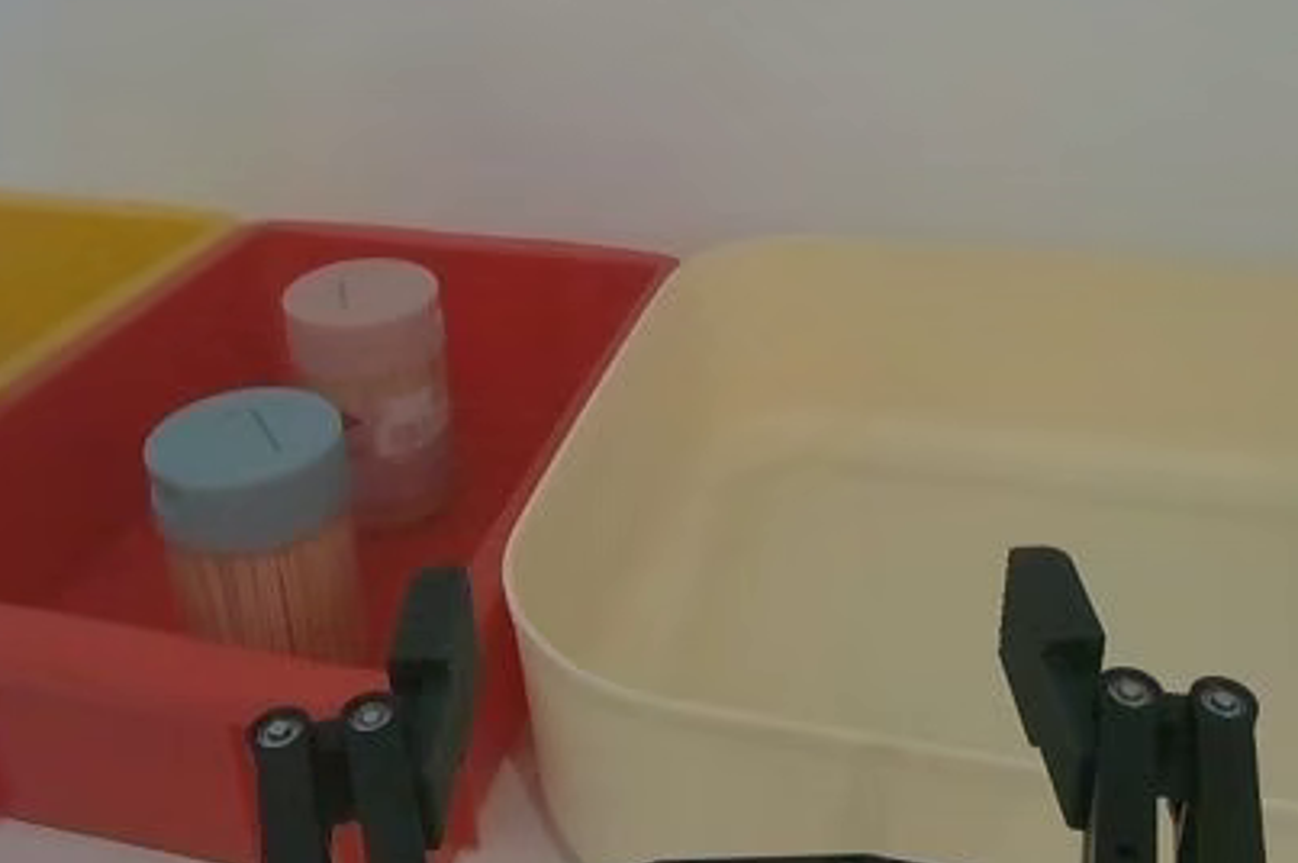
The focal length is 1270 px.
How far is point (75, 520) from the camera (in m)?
0.391
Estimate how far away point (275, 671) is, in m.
0.264
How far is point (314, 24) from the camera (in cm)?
51.3
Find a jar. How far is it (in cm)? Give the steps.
Location: (246, 468)
Edge pixels: (164, 541), (350, 520)
Size in pixels = √((350 − 164)² + (541 − 520)²) = 187 px
True size ≈ 4.4 cm
Distance from the camera = focal length × true size ÷ size in pixels = 1270 × 4.4 ÷ 187 = 29.9 cm
